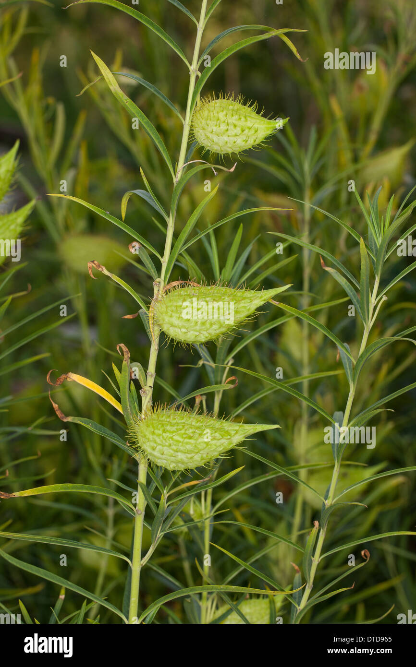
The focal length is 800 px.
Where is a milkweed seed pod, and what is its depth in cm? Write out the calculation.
Location: (188, 437)
Edges: (128, 438), (277, 427)
Size in the image = sqrt((277 - 128)^2 + (438 - 427)^2) = 149 px
Actual size ≈ 6.5 cm
Depth = focal length * actual size / size in the image = 800 * 6.5 / 149 = 34.9 cm
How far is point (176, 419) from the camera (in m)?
0.36
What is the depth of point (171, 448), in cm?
34.6
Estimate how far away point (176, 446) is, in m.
0.34
